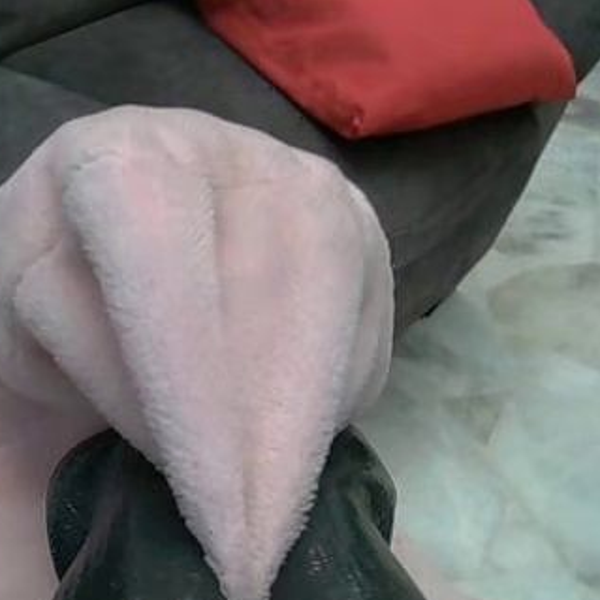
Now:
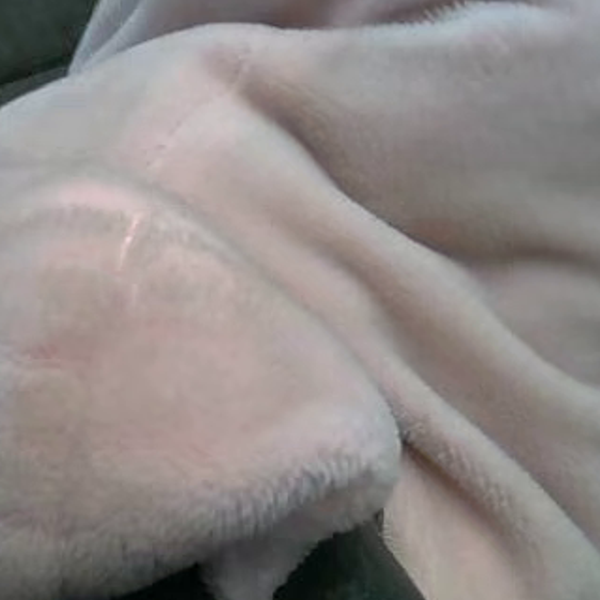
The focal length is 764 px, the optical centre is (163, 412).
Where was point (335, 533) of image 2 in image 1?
on the gripper
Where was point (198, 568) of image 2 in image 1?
on the gripper
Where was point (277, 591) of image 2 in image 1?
on the gripper
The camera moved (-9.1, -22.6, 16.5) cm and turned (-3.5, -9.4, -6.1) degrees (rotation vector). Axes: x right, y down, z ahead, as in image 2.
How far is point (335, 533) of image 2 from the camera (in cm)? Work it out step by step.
Same point in image 1: it moves with the camera, so can't triangulate
Depth by eye: about 6.5 cm
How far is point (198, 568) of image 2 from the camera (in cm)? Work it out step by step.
Same point in image 1: it moves with the camera, so can't triangulate
Depth by eye: about 6.3 cm
